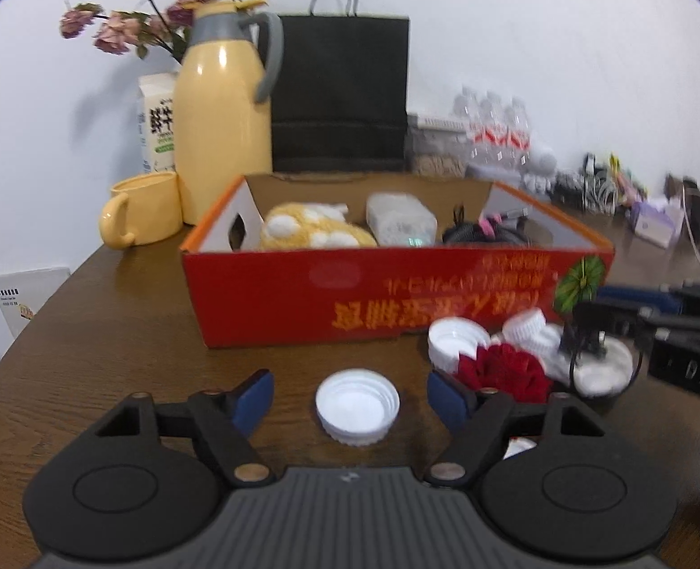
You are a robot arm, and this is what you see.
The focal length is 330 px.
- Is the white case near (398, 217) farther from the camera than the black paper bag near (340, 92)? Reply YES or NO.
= NO
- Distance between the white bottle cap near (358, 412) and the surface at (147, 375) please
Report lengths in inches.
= 5.4
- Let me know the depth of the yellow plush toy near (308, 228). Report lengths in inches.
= 10.0
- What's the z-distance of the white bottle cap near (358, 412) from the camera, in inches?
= 6.1
